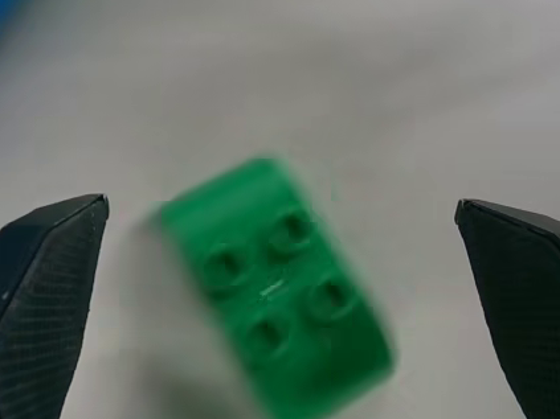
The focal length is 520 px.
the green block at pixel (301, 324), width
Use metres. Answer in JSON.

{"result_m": 0.031}

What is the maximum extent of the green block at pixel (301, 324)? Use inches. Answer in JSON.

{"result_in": 2.4}

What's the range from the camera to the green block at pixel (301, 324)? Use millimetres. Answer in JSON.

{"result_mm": 117}

